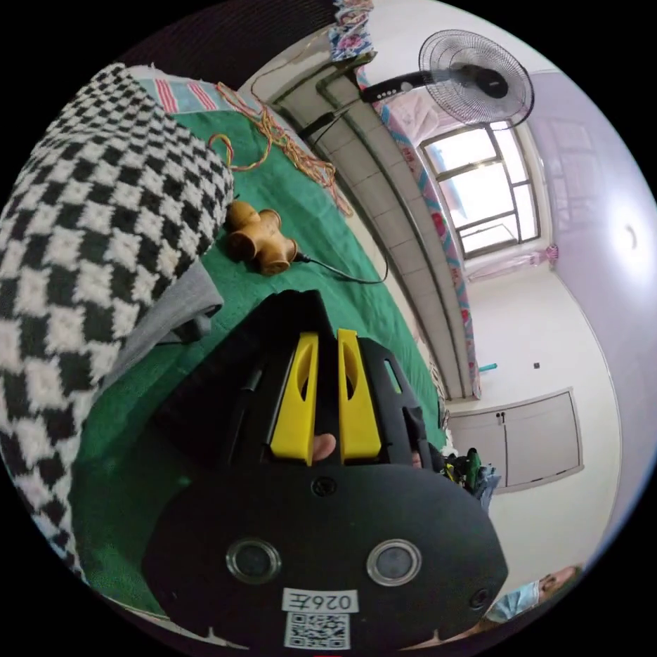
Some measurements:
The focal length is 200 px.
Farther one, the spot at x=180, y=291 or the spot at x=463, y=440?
The spot at x=463, y=440

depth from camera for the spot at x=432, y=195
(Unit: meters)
Approximately 0.824 m

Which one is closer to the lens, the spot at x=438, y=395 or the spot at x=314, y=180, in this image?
The spot at x=314, y=180

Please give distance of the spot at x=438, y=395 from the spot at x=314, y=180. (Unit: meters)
Approximately 1.127 m

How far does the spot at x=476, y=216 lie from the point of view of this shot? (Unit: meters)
Approximately 2.348 m

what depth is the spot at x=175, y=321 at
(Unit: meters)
Approximately 0.096 m

